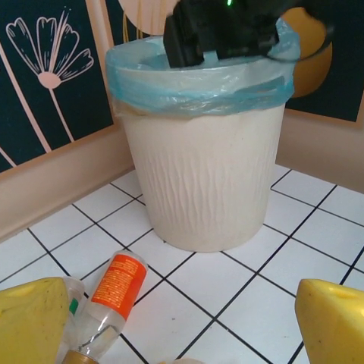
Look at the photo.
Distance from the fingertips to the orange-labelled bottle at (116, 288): 32 cm.
